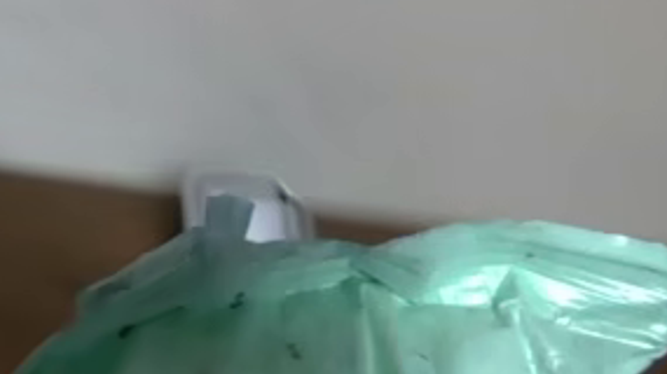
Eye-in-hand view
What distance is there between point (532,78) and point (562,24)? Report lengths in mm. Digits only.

54

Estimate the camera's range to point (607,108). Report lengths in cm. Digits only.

69.6

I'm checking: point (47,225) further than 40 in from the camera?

No.

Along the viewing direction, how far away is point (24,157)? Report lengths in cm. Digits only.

56.2

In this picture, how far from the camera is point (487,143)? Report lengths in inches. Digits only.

27.4

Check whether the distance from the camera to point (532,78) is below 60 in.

Yes.

